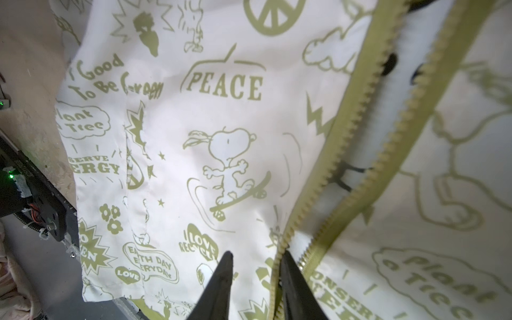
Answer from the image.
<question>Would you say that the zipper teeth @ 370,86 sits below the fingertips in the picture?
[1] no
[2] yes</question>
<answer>[1] no</answer>
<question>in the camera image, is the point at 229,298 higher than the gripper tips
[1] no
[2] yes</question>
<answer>[1] no</answer>
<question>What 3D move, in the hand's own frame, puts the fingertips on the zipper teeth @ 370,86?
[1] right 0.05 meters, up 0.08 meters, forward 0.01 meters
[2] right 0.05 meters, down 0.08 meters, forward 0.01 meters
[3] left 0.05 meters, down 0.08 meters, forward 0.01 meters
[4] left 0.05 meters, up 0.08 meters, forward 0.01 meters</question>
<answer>[1] right 0.05 meters, up 0.08 meters, forward 0.01 meters</answer>
